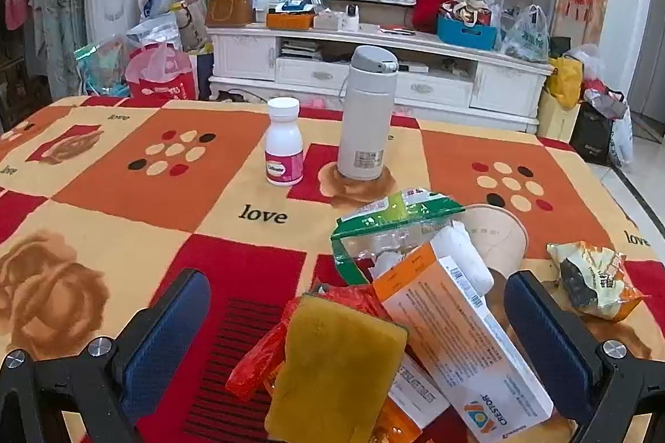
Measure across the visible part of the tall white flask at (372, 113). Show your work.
True size ≈ 6.0 cm
Opposite edges: (343, 109), (390, 116)
Apparent size = √((390 - 343)² + (116 - 109)²) = 48 px
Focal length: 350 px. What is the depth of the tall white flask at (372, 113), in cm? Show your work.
Depth = focal length × true size / apparent size = 350 × 6.0 / 48 = 43.8 cm
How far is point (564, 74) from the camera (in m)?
1.62
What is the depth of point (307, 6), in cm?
177.1
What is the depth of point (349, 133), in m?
0.46
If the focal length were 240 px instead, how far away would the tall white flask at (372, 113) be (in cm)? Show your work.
Depth = focal length × true size / apparent size = 240 × 6.0 / 48 = 30.0 cm
